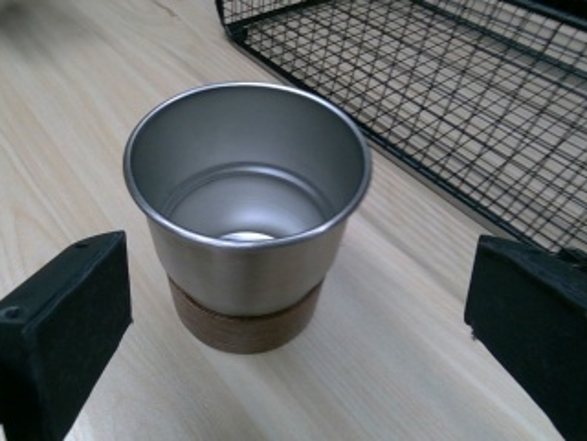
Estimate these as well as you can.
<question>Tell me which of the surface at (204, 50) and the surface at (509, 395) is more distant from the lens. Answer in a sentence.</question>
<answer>Of the surface at (204, 50) and the surface at (509, 395), the more distant from the viewpoint is the surface at (204, 50).</answer>
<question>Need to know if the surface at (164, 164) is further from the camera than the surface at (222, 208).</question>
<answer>no</answer>
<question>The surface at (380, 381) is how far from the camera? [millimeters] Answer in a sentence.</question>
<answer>The estimated depth of the surface at (380, 381) from the camera is 168 mm.</answer>
